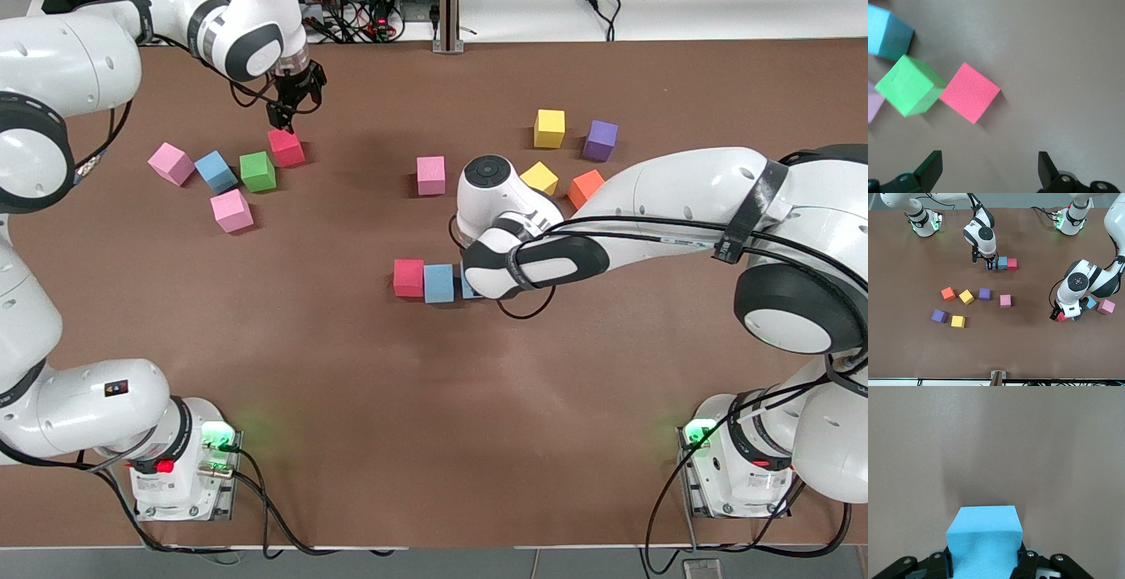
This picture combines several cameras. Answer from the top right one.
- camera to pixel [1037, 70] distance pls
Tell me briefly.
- Around 0.273 metres.
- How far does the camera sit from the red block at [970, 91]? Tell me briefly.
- About 0.223 metres.
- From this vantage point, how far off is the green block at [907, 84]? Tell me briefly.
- It's about 0.229 metres away.
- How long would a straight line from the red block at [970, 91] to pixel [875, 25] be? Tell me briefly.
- Just about 0.159 metres.
